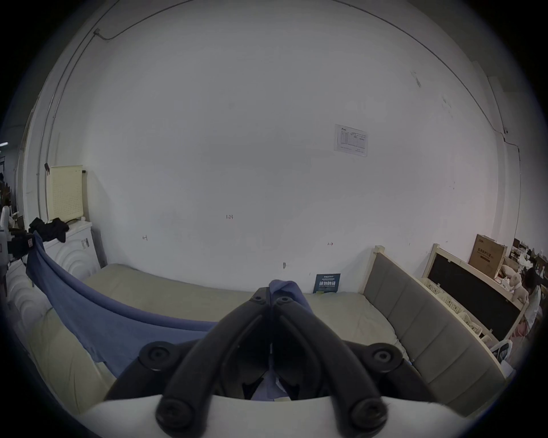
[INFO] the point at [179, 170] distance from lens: 813 millimeters
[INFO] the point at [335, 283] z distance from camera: 1012 millimeters
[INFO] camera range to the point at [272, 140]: 801 millimeters
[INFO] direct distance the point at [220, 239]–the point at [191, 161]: 484 millimeters
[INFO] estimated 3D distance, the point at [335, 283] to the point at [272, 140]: 992 millimeters
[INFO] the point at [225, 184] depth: 845 millimeters
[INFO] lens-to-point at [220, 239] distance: 912 millimeters
